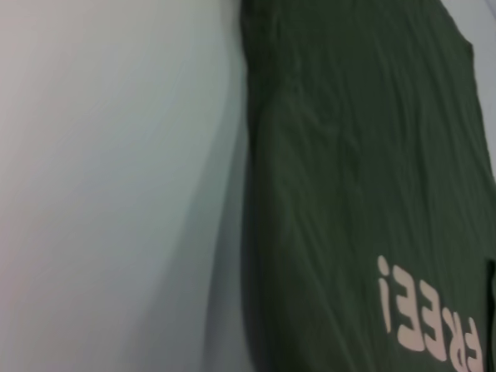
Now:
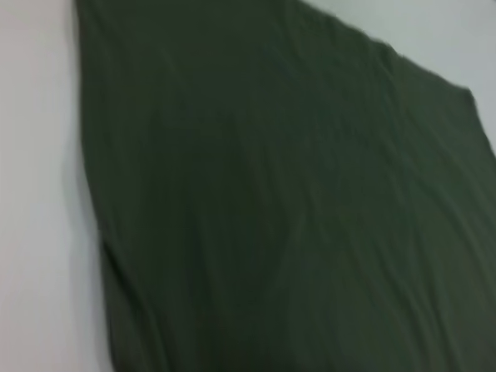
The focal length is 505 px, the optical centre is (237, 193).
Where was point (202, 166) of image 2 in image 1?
[302, 5]
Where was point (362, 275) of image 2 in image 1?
[394, 154]
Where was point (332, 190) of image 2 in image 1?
[381, 83]
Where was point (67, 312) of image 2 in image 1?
[209, 46]
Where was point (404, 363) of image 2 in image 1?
[413, 228]
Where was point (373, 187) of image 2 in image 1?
[407, 100]
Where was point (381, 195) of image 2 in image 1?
[412, 109]
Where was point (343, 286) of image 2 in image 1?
[381, 152]
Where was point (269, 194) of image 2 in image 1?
[341, 57]
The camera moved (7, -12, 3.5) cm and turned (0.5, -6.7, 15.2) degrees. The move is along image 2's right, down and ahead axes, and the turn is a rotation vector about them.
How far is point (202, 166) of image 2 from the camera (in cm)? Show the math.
Match in image 1: (302, 5)
Lens distortion: small
Corrected for the turn = (302, 5) rotated by (-0.5, 6.7, -15.2) degrees = (310, -11)
Disparity in y = -11 - 166 = -177 px
Pixels from centre = -11 - 193 = -204 px
Depth = (focal length * move down - pixels from centre * move ahead) / disparity = (505 * (-12) - (-204) * 3.5) / (-177) = (-6060 - (-714)) / (-177) = -5346 / (-177) = 30.2 cm
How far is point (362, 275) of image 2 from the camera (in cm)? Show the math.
Match in image 1: (394, 154)
Lens distortion: small
Corrected for the turn = (394, 154) rotated by (-0.5, 6.7, -15.2) degrees = (444, 107)
Disparity in y = 107 - 275 = -168 px
Pixels from centre = 107 - 193 = -86 px
Depth = (focal length * move down - pixels from centre * move ahead) / disparity = (505 * (-12) - (-86) * 3.5) / (-168) = (-6060 - (-301)) / (-168) = -5759 / (-168) = 34.3 cm
